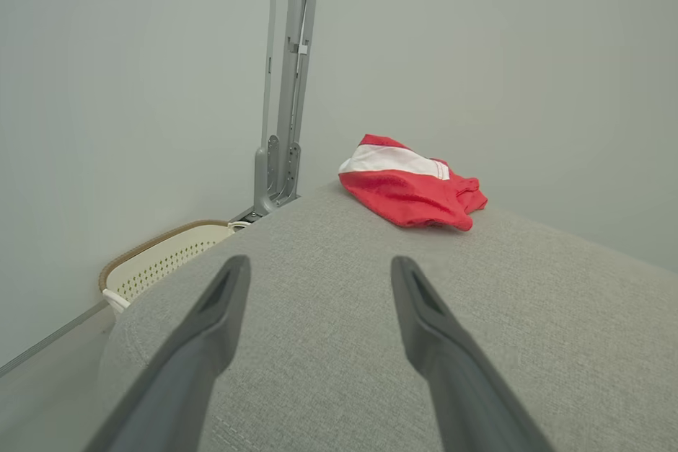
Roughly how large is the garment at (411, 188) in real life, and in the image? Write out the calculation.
Real size: about 17.2 cm
Opposite edges: (350, 158), (471, 218)
Size in the image = sqrt((471 - 350)^2 + (218 - 158)^2) = 135 px
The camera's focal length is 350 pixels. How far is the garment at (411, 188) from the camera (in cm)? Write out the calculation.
Depth = focal length * real size / size in the image = 350 * 17.2 / 135 = 44.6 cm
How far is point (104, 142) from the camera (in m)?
0.524
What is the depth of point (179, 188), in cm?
69.9
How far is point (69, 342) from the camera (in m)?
0.594
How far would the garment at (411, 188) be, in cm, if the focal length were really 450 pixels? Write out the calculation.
Depth = focal length * real size / size in the image = 450 * 17.2 / 135 = 57.3 cm
